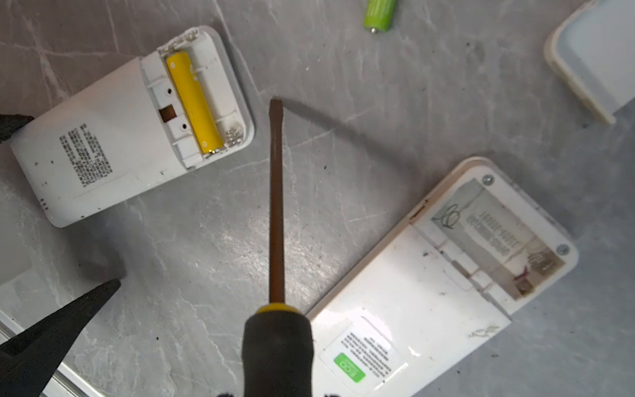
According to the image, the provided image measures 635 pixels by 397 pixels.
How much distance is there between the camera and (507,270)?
15.8 centimetres

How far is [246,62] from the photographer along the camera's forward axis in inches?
6.43

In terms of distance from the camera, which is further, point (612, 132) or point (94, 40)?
point (94, 40)

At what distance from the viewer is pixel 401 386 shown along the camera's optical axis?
16.3 cm

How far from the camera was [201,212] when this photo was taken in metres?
0.183

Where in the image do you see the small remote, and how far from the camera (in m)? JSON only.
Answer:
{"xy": [123, 142], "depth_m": 0.164}

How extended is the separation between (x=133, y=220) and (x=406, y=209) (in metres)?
0.148

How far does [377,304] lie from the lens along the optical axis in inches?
6.18

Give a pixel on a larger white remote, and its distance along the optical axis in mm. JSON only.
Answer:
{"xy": [441, 289], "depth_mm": 151}

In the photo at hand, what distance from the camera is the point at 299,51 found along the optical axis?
158mm

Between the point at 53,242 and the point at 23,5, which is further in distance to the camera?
the point at 53,242

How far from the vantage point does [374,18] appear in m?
0.142

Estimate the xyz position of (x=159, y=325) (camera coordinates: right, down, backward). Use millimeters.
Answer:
(-97, 73, -204)

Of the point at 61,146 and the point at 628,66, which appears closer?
the point at 628,66

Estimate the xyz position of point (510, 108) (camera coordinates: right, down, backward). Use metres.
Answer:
(0.074, -0.032, -0.149)

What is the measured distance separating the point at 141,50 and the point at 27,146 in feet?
0.256

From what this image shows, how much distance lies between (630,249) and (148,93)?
210 mm

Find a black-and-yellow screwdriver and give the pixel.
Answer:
[275,212]

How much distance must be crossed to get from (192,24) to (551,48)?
0.478 ft

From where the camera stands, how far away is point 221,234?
0.602ft
